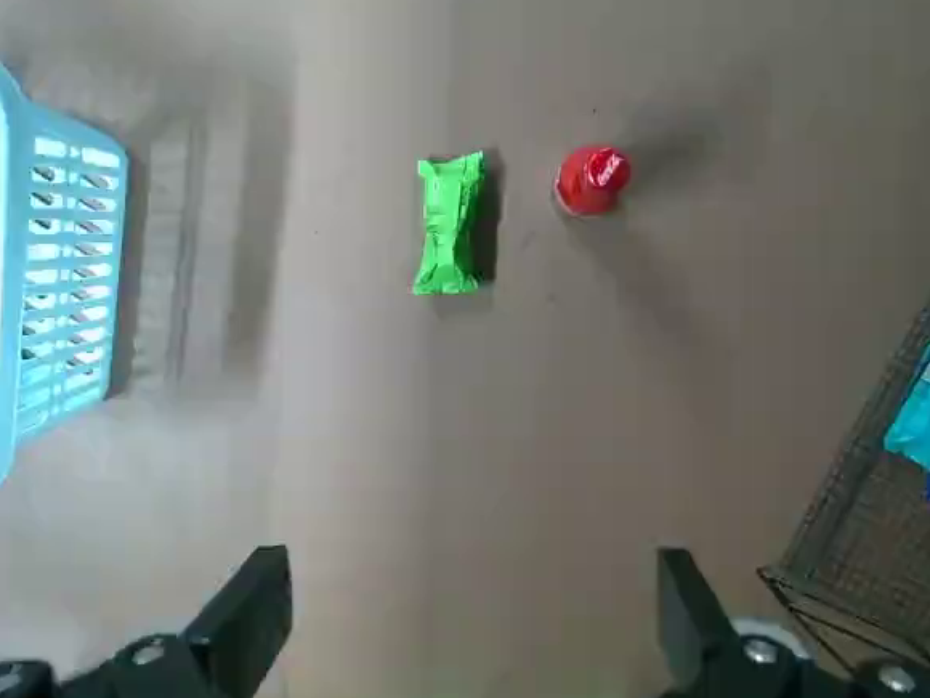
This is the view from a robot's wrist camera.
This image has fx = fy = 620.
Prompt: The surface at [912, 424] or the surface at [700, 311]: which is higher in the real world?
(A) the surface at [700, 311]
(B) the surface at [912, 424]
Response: (B)

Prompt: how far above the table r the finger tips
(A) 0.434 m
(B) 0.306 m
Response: (A)

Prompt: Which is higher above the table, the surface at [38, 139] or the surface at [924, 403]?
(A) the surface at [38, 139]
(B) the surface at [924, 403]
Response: (A)

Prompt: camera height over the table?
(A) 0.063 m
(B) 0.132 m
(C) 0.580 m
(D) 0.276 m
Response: (C)

